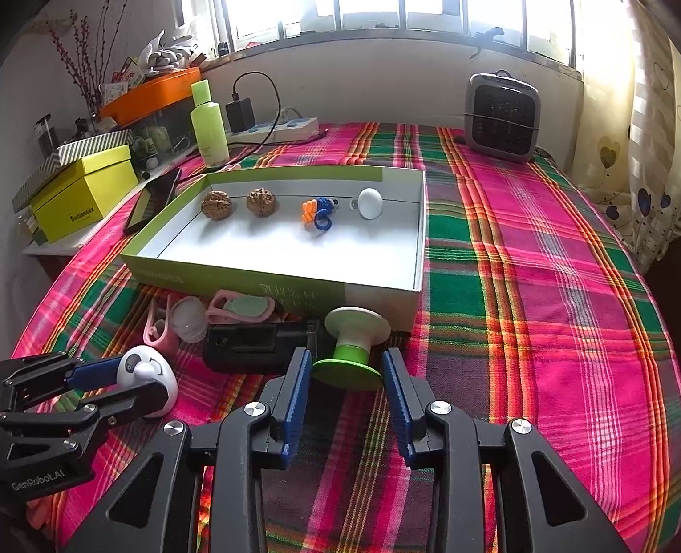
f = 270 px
depth at the small grey heater at (x=502, y=119): 295 millimetres
depth margin the green bottle at (x=208, y=123) over the surface at (x=543, y=254): 162 millimetres
distance between the small grey heater at (x=502, y=119) and the green bottle at (x=208, y=123): 440 millimetres
the surface at (x=202, y=228) vs the surface at (x=511, y=490) nearer: the surface at (x=511, y=490)
measured depth of the power strip at (x=275, y=127): 439 millimetres
depth at the surface at (x=419, y=369): 134 millimetres
camera-to-surface at (x=565, y=312) distance: 143 millimetres
depth of the surface at (x=525, y=201): 247 millimetres
